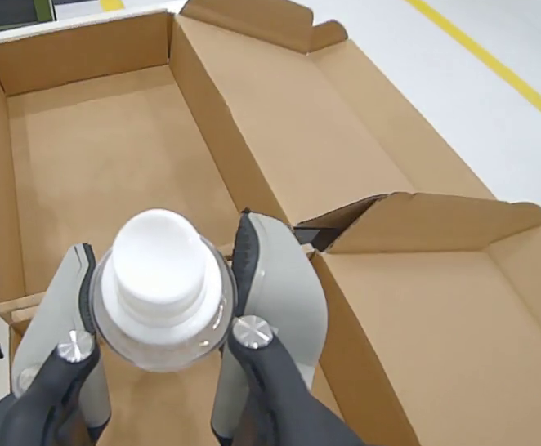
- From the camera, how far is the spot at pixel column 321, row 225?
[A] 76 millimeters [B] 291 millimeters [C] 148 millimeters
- B
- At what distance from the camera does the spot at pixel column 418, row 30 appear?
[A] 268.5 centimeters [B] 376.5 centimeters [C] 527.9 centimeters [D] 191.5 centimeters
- D
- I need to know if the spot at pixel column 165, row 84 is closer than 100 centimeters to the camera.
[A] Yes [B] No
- A
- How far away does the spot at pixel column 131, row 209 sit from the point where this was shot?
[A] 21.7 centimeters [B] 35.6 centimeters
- B
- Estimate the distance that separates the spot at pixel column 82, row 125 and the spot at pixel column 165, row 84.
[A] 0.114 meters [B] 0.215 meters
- A
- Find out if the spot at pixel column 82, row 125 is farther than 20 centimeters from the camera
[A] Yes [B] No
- A
